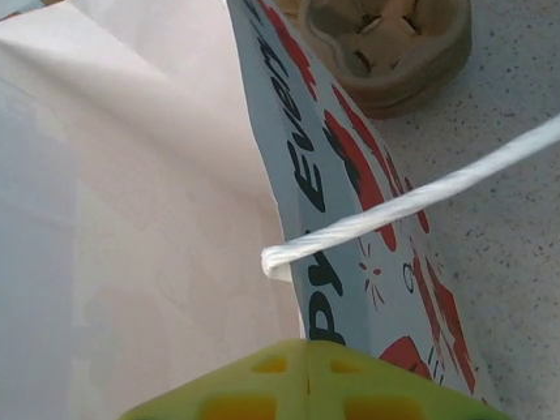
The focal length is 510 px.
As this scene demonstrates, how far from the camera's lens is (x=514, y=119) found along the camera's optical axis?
1.218 feet

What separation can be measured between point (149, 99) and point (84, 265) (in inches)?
2.74

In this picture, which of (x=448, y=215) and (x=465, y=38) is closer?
(x=465, y=38)

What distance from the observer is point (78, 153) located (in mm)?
215

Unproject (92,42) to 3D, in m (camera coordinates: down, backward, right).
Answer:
(-0.062, -0.187, -0.069)

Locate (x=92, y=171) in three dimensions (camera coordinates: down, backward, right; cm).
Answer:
(-1.6, -21.7, -7.9)

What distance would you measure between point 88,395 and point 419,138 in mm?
299

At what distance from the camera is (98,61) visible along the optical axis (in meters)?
0.19

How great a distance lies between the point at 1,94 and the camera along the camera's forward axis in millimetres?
201

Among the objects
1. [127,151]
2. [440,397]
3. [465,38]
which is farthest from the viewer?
[465,38]

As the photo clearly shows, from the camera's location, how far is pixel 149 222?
22.7cm

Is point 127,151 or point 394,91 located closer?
point 127,151

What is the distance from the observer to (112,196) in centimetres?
21.9

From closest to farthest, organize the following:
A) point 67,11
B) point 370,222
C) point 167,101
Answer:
1. point 370,222
2. point 67,11
3. point 167,101

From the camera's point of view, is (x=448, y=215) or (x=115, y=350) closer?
(x=115, y=350)

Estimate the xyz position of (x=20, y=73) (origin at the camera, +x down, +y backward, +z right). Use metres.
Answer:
(-0.055, -0.204, -0.104)

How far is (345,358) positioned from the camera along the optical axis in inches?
3.29

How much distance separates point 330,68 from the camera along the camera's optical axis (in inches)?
13.23

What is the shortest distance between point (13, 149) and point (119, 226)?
1.97 inches

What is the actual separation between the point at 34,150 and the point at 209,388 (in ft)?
0.54

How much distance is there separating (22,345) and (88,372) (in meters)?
0.03

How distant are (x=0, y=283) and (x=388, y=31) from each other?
12.04 inches

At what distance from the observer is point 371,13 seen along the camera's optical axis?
1.225ft
